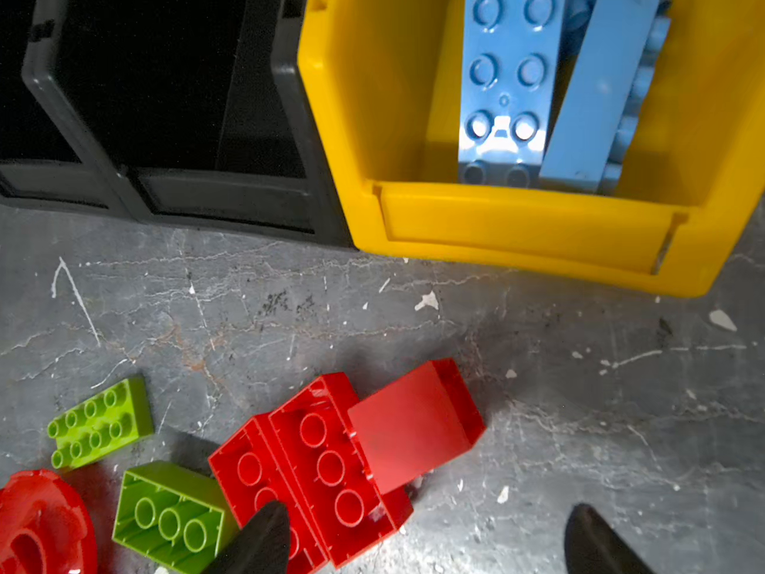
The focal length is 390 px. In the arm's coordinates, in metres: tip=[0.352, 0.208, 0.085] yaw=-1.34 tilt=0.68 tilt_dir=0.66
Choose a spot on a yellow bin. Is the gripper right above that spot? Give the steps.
Yellow bin: at (764, 14)
Spot straight below the gripper: (481, 451)
Error right in the image ≈ 0.078 m
Error up in the image ≈ 0.105 m
Image right, in the arm's axes = (cos(yaw), sin(yaw)) = (cos(-1.34), sin(-1.34)) = (0.229, -0.973)
Image up, in the arm's axes = (-sin(yaw), cos(yaw)) = (0.973, 0.229)
Move = error right * image right + error up * image up = 0.078 * (0.229, -0.973) + 0.105 * (0.973, 0.229) = (0.120, -0.052) m
Target = tip + move = (0.352, 0.208) + (0.120, -0.052) = (0.472, 0.156) m
Length of the move = sqrt(0.120^2 + (-0.052)^2) = 0.131 m
Lined up (within 0.02 m)? 0.131 >= 0.02, so no
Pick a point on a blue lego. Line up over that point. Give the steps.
Blue lego: at (513, 12)
Spot straight below the gripper: (481, 451)
Error right in the image ≈ 0.024 m
Error up in the image ≈ 0.137 m
Image right, in the arm's axes = (cos(yaw), sin(yaw)) = (cos(-1.34), sin(-1.34)) = (0.229, -0.973)
Image up, in the arm's axes = (-sin(yaw), cos(yaw)) = (0.973, 0.229)
Move = error right * image right + error up * image up = 0.024 * (0.229, -0.973) + 0.137 * (0.973, 0.229) = (0.139, 0.008) m
Target = tip + move = (0.352, 0.208) + (0.139, 0.008) = (0.491, 0.216) m
Length of the move = sqrt(0.139^2 + 0.008^2) = 0.139 m
Lined up to begin with (within 0.02 m)? 0.139 >= 0.02, so no
